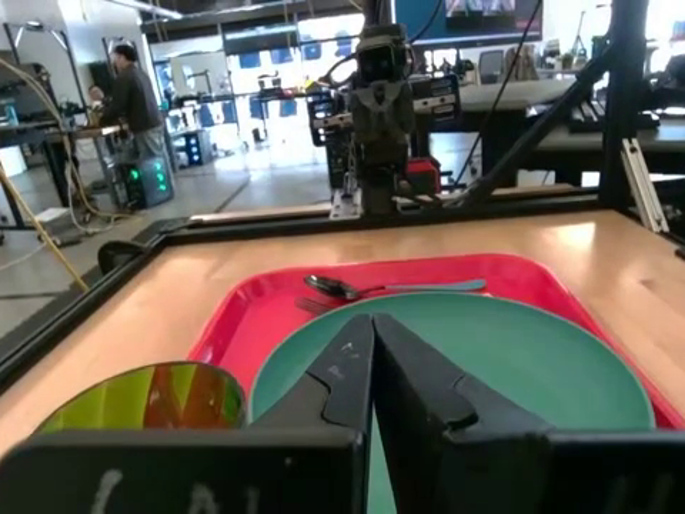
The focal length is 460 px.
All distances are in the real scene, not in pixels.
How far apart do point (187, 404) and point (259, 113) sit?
497.1 centimetres

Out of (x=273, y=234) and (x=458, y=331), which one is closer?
(x=458, y=331)

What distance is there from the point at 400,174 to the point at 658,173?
0.48 m

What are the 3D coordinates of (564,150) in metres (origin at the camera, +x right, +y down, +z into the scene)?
(0.429, -0.206, 0.901)

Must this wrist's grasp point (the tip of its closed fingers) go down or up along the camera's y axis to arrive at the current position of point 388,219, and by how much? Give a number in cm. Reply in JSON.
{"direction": "up", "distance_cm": 8.1}

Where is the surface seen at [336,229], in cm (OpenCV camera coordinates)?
(-1.1, -4.5, 75.1)

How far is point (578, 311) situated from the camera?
39.1cm

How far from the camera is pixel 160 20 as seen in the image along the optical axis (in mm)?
4610

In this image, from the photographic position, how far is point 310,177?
4368 millimetres

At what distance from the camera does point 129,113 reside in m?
4.14

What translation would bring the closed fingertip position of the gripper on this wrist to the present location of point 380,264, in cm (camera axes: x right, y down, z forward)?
(3.7, -1.1, 44.0)

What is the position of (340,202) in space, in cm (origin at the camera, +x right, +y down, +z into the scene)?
(-0.5, -9.9, 83.8)

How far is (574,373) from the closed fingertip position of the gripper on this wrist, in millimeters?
270

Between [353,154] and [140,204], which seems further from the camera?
[140,204]

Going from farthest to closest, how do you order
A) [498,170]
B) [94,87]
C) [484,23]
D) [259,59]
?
[259,59], [94,87], [484,23], [498,170]

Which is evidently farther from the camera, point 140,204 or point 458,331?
point 140,204

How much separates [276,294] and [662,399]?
1.249ft

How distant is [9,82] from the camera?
12.340 feet

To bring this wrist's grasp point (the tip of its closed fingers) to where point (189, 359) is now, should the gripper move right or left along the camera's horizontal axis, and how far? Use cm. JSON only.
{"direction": "left", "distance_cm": 14.3}

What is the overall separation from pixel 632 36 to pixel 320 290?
551 millimetres

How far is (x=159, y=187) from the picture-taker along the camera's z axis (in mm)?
4389

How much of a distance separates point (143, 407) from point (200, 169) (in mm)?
5366

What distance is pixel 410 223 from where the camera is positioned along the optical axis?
0.74m

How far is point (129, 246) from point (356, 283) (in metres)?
0.37

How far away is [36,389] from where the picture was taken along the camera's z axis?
1.364ft

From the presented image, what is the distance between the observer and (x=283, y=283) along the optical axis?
55.2 cm

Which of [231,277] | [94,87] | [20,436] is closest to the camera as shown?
[20,436]
